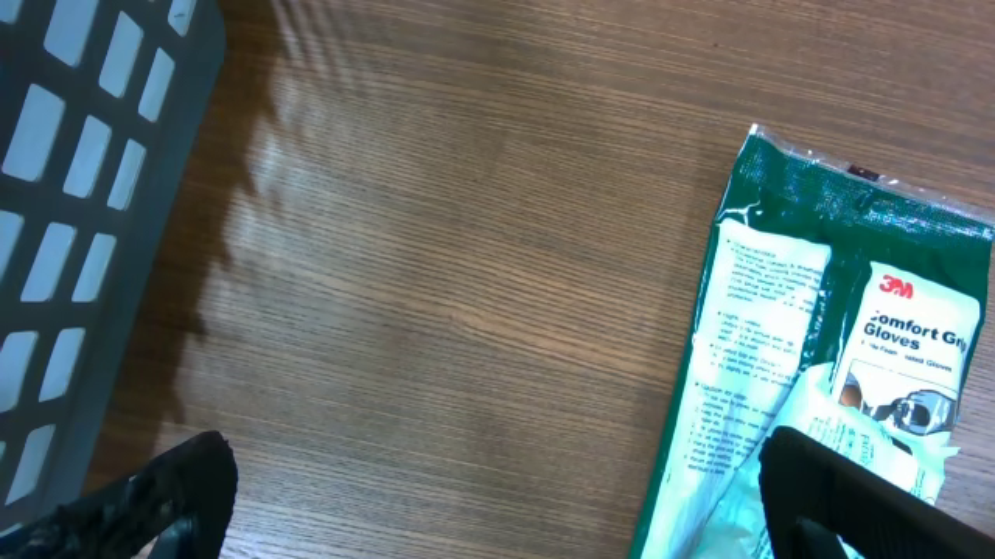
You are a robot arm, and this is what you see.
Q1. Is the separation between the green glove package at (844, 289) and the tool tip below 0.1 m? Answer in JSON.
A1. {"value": false}

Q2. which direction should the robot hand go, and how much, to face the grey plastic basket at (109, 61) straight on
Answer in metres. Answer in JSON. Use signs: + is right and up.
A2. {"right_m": -0.128, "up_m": 0.065}

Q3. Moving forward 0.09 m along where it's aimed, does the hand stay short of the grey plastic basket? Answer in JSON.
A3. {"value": true}

